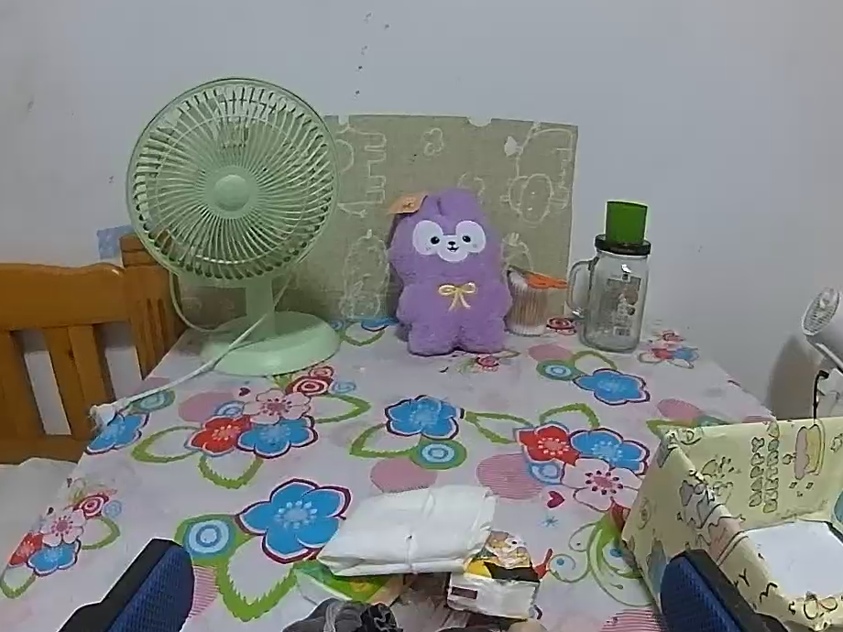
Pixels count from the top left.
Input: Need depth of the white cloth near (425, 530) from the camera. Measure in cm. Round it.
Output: 30 cm
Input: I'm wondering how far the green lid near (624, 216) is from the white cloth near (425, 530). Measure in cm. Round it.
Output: 51 cm
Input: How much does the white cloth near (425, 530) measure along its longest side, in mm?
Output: 89 mm
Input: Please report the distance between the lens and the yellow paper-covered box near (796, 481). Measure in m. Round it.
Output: 0.34 m
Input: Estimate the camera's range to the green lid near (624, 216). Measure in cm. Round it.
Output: 64 cm
